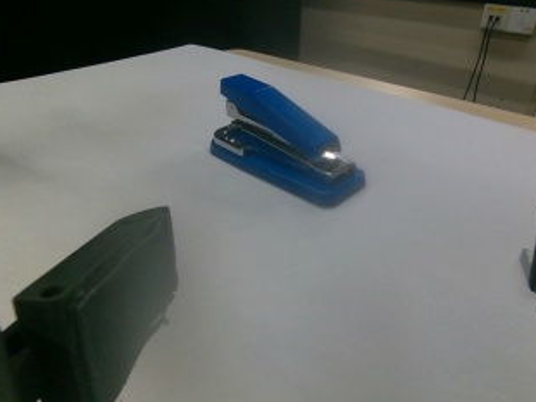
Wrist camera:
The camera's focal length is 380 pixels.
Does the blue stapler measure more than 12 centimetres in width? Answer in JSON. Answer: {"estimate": false}
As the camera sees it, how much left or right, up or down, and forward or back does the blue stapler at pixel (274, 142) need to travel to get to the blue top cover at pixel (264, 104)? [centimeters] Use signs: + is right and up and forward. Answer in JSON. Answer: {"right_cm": -0.7, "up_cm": 2.7, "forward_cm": -0.7}
